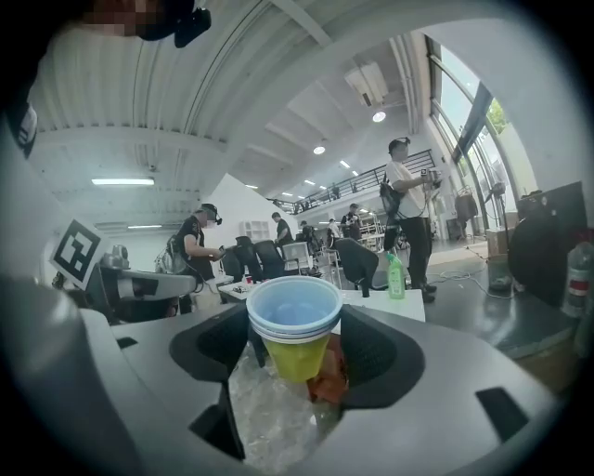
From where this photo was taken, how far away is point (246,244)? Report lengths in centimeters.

223.5

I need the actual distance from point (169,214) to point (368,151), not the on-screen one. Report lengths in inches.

310.8

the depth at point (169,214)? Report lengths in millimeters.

3618

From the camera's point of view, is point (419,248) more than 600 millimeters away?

yes

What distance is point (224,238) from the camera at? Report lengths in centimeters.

342.3

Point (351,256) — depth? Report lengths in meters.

1.022

